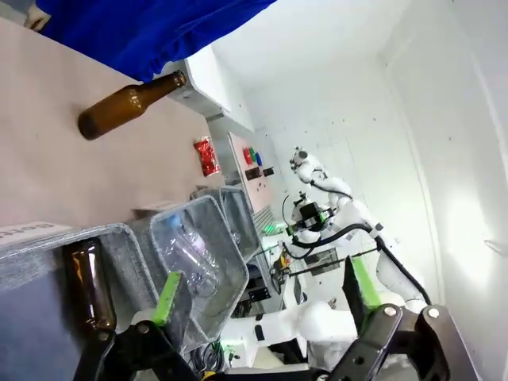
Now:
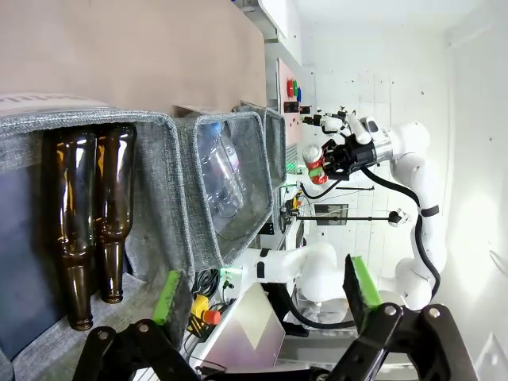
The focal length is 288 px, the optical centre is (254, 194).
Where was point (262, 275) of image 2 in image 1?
[262, 337]
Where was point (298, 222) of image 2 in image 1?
[293, 279]
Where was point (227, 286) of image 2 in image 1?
[232, 357]
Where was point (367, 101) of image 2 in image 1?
[325, 146]
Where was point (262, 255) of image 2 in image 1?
[257, 319]
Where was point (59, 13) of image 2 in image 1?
[16, 152]
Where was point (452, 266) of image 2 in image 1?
[454, 269]
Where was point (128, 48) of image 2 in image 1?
[80, 168]
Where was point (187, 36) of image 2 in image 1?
[131, 142]
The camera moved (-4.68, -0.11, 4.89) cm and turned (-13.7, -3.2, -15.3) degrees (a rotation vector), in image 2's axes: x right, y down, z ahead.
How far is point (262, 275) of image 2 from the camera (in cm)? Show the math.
Match in image 1: (262, 337)
Lens distortion: too large to triangulate
Depth by eye ≈ 90.7 cm
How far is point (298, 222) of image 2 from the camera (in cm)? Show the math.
Match in image 1: (293, 279)
Lens distortion: small
With the camera's turn undone = (293, 279) rotated by (13.7, 3.2, 15.3) degrees = (293, 218)
Parallax in x = 293 - 298 = -5 px, too small to triangulate
Depth by eye ≈ 243.4 cm
